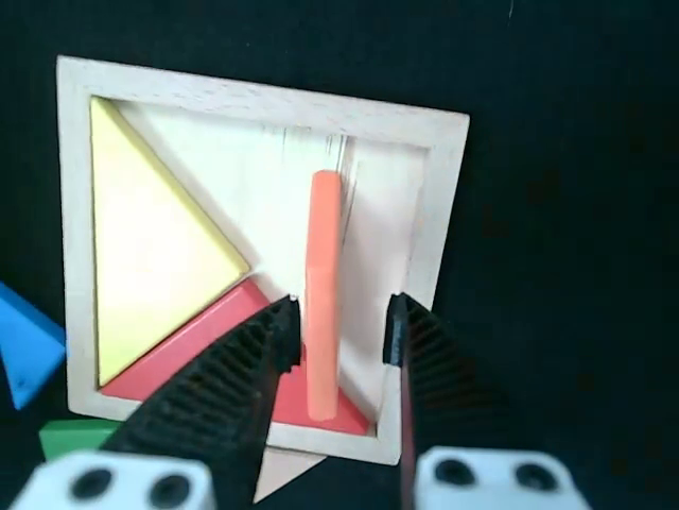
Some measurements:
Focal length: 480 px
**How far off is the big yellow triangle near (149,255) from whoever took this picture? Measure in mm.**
about 159mm

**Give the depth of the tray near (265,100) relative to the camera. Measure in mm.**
about 143mm

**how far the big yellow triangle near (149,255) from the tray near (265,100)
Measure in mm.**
about 64mm

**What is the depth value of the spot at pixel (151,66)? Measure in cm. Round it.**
about 15cm

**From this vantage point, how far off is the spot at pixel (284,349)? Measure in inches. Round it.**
about 5in

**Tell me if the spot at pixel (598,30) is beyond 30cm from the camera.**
no

